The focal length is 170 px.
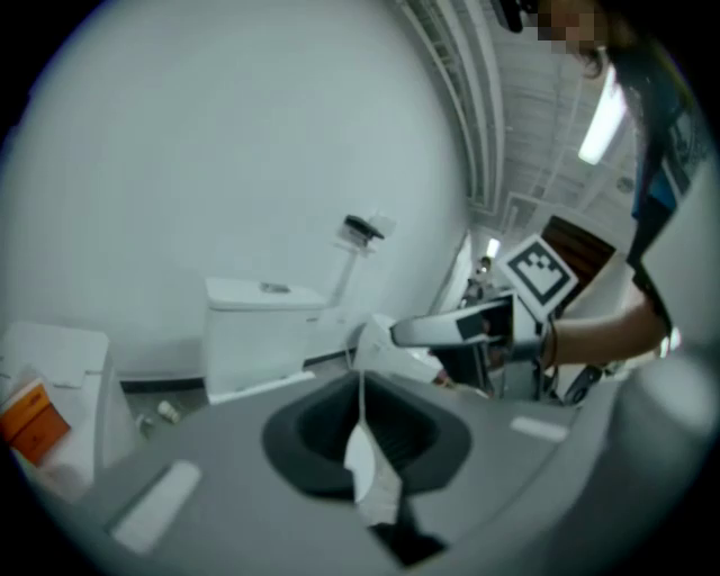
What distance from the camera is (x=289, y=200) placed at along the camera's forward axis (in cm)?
64.7

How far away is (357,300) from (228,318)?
1.022m

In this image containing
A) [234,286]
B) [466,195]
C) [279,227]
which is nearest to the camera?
[234,286]

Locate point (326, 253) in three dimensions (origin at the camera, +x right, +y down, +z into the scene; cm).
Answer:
(-19.4, -19.0, 91.9)

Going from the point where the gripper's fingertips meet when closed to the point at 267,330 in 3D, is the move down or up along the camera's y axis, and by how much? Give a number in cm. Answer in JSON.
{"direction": "down", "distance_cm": 6.7}

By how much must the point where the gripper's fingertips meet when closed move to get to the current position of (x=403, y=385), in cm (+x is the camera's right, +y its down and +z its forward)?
(1.5, 0.1, -2.5)

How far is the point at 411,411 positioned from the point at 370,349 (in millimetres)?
1251

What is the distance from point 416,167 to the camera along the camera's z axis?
3.716 feet

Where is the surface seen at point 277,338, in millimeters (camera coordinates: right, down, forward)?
(-260, 155, 479)

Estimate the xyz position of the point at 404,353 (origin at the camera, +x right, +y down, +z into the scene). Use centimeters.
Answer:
(29.3, 45.4, 110.1)

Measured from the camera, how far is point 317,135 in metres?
0.578

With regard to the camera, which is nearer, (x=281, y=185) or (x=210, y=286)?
(x=210, y=286)

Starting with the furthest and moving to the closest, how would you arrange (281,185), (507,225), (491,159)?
(507,225) → (491,159) → (281,185)

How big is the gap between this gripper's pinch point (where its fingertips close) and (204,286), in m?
0.457

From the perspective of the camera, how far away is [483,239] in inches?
141.09

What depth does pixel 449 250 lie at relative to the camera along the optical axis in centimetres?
263.3

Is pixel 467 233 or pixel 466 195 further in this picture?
pixel 467 233

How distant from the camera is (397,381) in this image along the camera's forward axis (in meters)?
0.089

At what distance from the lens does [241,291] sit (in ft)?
1.247

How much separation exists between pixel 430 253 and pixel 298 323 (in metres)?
1.941

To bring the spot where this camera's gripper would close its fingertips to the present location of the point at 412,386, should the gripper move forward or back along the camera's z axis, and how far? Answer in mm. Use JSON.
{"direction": "back", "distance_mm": 28}

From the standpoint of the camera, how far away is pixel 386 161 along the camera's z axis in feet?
2.980

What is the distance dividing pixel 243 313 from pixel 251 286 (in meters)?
0.096

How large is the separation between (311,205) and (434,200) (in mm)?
1400

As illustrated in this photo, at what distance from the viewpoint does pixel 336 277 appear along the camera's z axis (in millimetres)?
1056

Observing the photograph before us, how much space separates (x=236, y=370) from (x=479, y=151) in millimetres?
2888

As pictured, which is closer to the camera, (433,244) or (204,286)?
(204,286)
